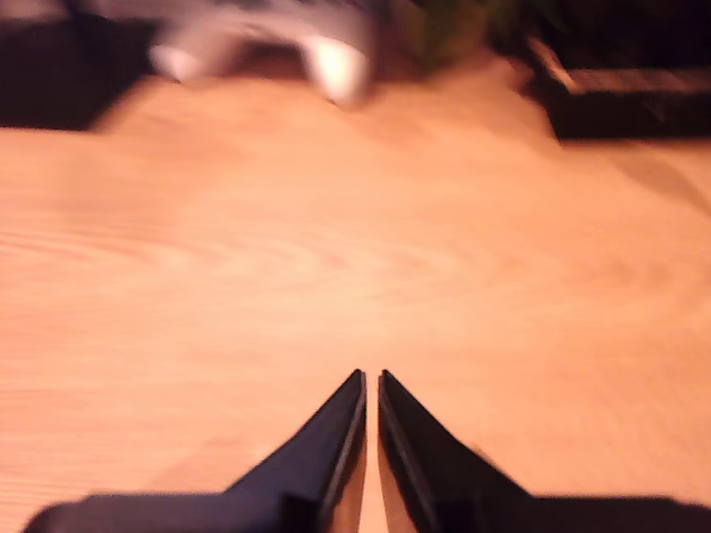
So which is further, the white controller at column 335, row 66 or the point at column 544, row 214?
the white controller at column 335, row 66
How far is the point at column 214, row 421 from where the picture was taken? A rough figure will do.
roughly 21 centimetres
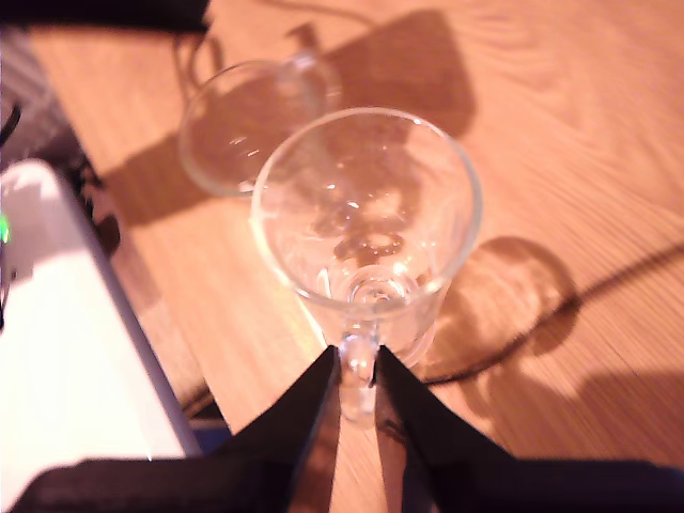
So which is further, the point at column 625, row 352 or the point at column 57, row 457?
the point at column 57, row 457
How far is the point at column 211, row 47 from where the picture was taken? A rough figure will do.
roughly 36 centimetres
